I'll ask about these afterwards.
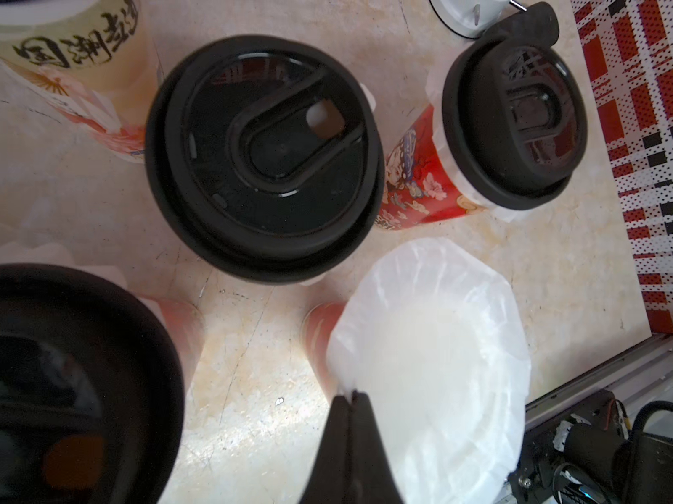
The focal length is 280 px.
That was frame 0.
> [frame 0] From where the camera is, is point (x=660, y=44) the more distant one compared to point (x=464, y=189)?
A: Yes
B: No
A
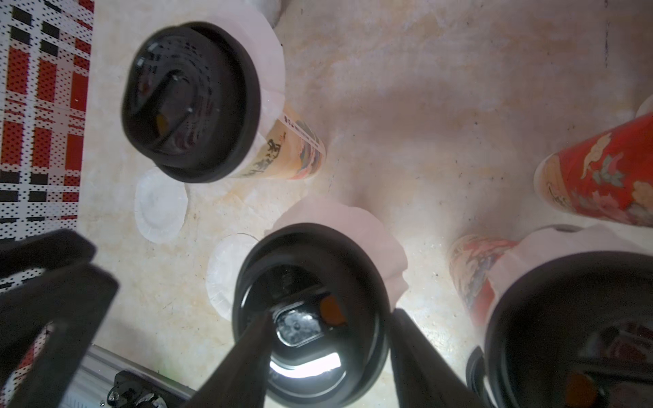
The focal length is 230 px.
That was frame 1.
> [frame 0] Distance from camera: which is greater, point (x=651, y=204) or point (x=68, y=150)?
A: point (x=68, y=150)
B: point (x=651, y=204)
B
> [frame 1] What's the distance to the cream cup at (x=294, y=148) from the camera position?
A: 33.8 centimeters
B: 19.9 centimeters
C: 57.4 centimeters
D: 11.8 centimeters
B
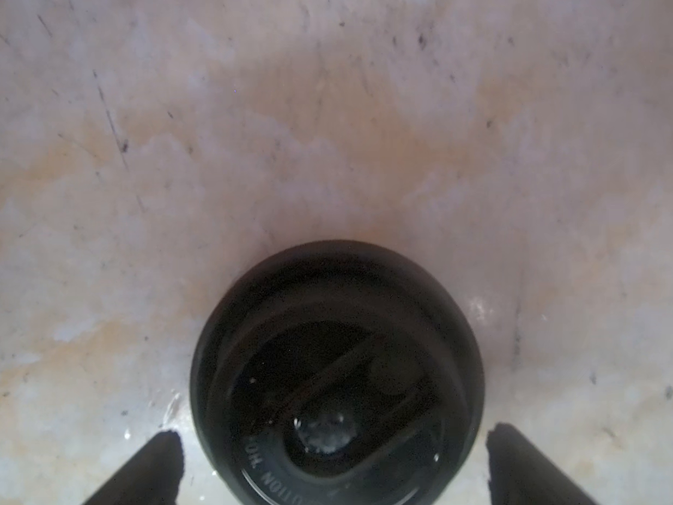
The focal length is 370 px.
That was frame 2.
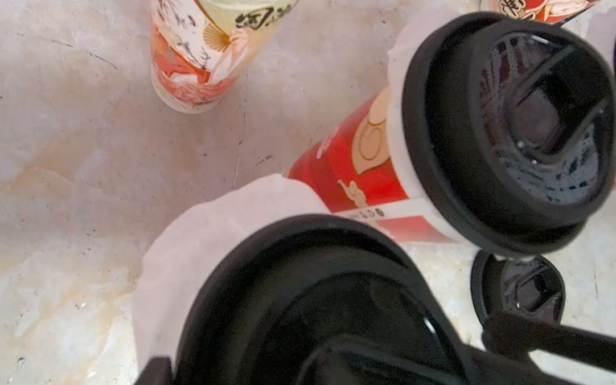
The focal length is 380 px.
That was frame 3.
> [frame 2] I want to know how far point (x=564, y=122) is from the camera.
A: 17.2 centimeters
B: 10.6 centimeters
B
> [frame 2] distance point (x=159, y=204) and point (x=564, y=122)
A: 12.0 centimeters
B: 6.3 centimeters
A
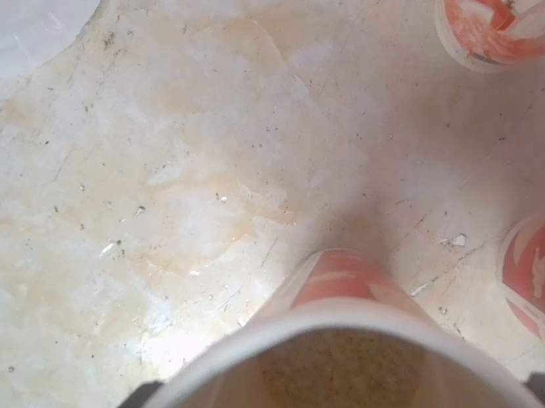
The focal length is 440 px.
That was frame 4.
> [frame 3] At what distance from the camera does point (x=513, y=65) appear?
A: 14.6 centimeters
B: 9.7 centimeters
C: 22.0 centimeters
A
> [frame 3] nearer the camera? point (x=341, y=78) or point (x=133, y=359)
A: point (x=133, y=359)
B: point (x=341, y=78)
A
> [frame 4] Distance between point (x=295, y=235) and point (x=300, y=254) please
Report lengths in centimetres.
1.0 centimeters.
